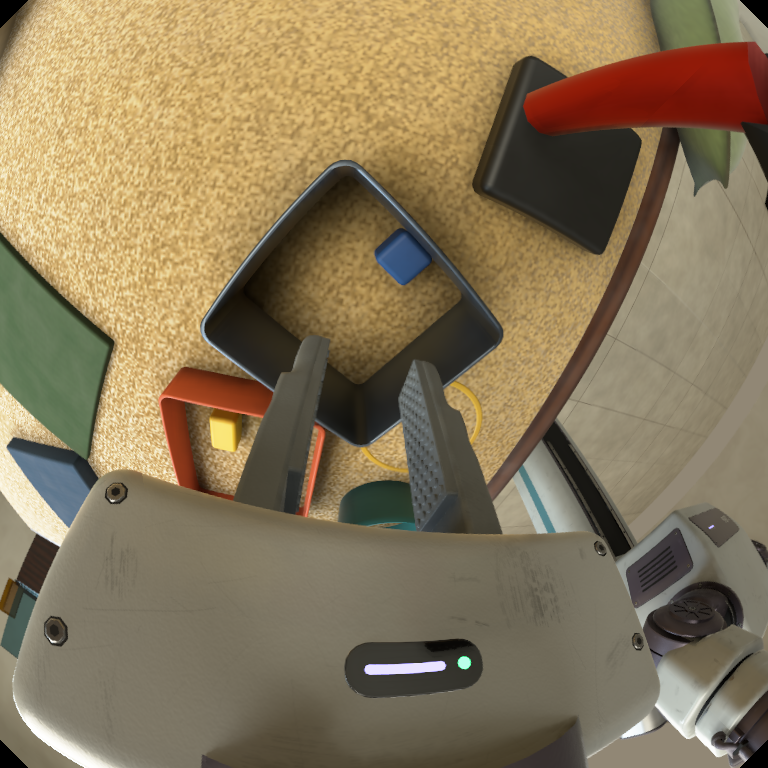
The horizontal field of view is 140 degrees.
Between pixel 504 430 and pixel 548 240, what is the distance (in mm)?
193

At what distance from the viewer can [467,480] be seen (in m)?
0.079

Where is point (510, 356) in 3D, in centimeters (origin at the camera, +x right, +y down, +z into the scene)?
(11.1, -2.4, 26.2)

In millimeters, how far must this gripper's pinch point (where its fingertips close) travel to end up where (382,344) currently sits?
101

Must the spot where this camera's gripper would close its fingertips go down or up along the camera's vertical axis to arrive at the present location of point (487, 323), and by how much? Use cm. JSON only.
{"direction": "up", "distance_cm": 2.4}

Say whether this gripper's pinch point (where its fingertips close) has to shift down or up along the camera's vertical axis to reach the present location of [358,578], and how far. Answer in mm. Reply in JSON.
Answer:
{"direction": "down", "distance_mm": 40}

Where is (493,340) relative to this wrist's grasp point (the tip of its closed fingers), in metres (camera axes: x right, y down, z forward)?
(0.071, -0.012, 0.028)

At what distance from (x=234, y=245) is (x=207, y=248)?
0.071ft

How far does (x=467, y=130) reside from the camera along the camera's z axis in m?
0.158

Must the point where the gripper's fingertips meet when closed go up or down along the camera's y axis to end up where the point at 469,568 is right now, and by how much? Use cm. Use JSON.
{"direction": "down", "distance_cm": 4.3}

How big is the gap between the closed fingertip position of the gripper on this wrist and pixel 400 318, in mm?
98

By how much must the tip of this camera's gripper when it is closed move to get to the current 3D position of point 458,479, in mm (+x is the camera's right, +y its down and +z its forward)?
(28, 38, -67)

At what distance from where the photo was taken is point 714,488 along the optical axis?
2271 mm

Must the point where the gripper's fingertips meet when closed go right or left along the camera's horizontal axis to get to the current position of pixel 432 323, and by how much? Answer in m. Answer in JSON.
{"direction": "right", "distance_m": 0.046}

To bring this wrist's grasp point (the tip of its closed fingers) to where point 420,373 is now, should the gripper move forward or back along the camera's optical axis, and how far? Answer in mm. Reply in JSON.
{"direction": "back", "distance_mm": 22}

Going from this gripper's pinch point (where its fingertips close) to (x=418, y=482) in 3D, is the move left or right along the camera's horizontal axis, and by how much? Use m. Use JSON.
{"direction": "right", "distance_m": 0.019}

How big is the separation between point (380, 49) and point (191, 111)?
132mm

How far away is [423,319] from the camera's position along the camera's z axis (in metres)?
0.236

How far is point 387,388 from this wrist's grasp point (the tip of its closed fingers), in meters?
0.086

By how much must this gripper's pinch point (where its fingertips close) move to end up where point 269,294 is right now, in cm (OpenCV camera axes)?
(-7.5, -5.2, 6.8)
